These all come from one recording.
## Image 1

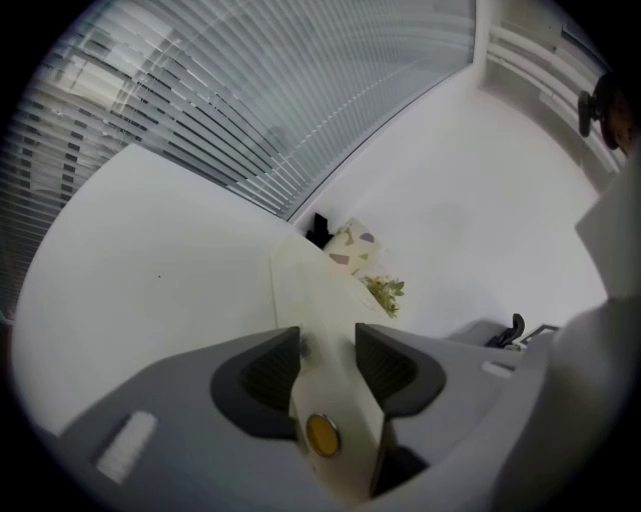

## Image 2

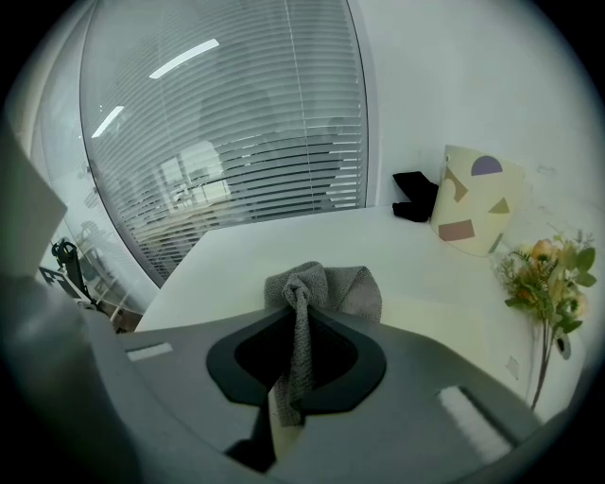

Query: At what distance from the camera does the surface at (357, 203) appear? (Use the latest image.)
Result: around 16.4 inches
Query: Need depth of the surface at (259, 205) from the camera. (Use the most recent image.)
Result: around 16.5 inches
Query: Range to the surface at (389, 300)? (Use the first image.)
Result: around 19.9 inches
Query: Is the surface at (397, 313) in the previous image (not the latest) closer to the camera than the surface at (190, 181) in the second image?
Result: nope
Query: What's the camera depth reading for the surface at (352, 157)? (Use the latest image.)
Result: around 13.9 inches
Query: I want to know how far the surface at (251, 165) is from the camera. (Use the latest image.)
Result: around 13.9 inches
